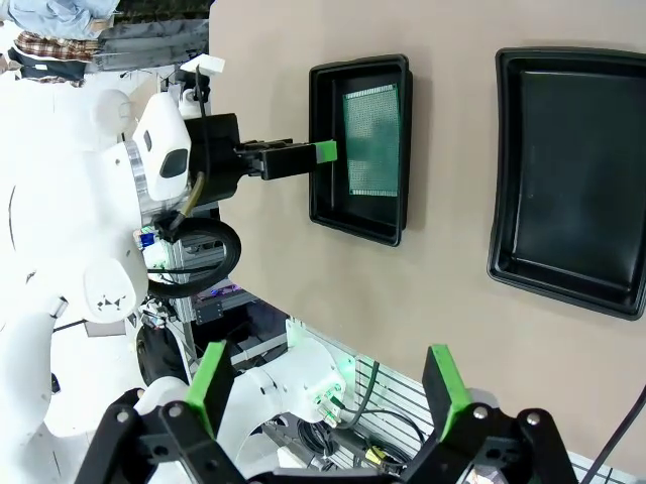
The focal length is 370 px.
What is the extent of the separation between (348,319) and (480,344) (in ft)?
0.642

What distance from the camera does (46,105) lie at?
2.131m

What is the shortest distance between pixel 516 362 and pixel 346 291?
0.239 metres

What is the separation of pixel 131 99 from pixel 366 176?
5.962 ft

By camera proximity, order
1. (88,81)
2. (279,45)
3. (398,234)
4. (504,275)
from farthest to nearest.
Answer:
(88,81) → (279,45) → (398,234) → (504,275)

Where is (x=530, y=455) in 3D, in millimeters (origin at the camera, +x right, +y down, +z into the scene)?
(56, 55, 75)

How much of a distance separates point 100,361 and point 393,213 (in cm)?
294.8

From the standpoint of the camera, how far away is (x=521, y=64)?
0.227 metres

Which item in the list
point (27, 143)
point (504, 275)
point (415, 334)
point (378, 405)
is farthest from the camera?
point (27, 143)

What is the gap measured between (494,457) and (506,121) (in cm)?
24.1

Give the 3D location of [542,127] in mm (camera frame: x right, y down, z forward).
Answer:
(179, -100, 244)

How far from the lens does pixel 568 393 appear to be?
0.868ft

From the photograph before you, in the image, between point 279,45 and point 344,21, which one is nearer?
point 344,21

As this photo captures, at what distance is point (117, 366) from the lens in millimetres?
2543

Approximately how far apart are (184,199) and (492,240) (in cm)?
27.2

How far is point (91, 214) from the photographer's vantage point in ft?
0.861

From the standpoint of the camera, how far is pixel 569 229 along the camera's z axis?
0.808 ft

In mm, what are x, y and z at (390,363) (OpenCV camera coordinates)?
(86, 145, 444)

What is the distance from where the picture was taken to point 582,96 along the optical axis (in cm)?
21.0

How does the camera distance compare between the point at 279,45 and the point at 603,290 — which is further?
the point at 279,45

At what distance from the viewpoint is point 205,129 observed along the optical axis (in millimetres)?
311

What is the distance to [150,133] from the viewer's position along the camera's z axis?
26.3cm

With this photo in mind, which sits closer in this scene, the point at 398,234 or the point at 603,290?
the point at 603,290
